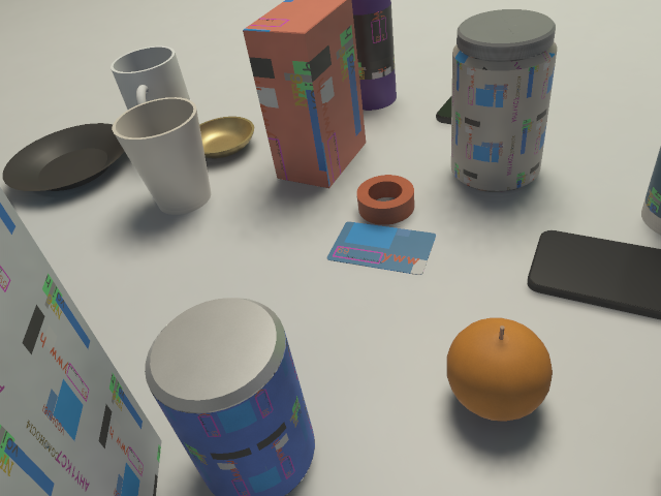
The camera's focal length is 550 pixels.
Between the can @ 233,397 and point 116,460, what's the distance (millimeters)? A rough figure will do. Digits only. 89
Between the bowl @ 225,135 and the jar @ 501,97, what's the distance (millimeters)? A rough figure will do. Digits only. 344
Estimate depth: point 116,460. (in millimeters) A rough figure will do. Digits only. 298
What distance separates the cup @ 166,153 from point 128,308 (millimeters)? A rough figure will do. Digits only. 146
